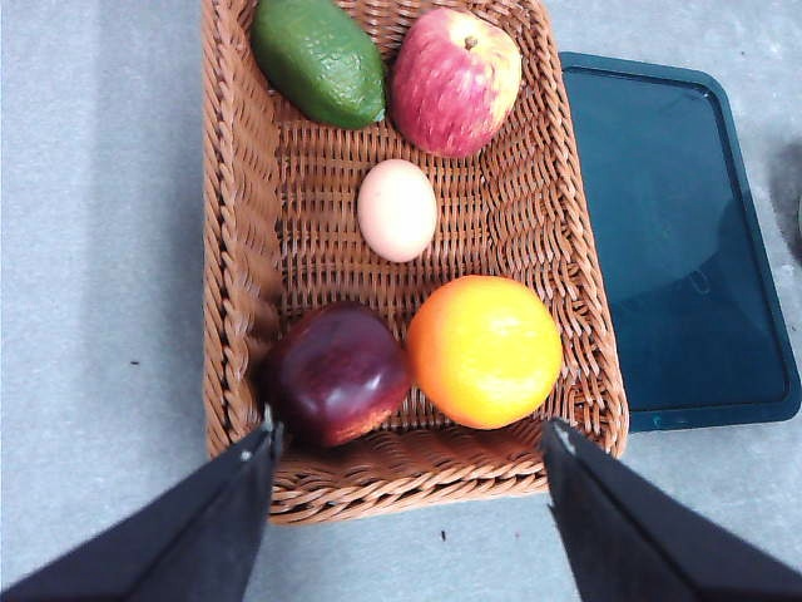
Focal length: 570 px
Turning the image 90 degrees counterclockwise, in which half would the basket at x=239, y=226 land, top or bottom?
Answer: Bottom
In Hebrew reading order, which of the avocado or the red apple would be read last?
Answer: The avocado
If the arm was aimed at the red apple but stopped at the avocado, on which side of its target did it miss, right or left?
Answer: Left
